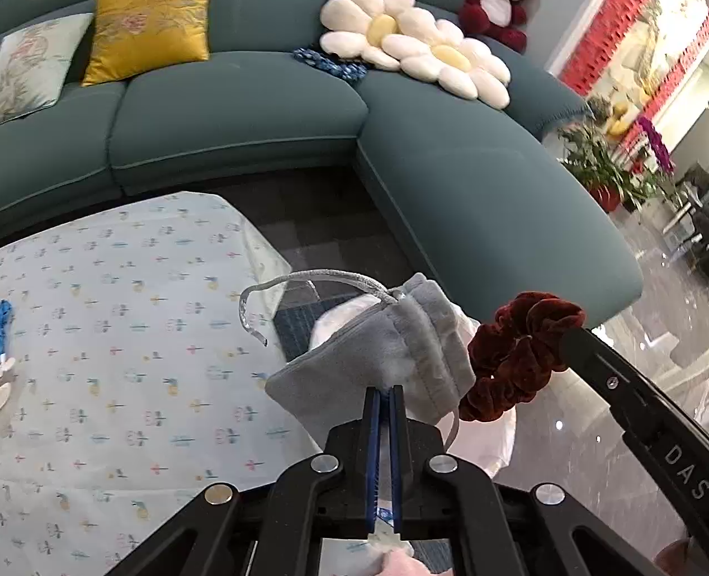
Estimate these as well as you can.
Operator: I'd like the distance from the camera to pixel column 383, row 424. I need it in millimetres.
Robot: roughly 105 mm
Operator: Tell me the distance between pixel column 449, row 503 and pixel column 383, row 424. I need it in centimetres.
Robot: roughly 4.2 cm
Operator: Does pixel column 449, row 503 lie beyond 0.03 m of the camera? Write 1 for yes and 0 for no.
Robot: 1
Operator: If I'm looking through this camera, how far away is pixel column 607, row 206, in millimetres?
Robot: roughly 1466 mm
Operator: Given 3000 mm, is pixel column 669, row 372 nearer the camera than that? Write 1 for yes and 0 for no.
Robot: 1
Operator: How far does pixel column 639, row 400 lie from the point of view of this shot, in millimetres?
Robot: roughly 79 mm
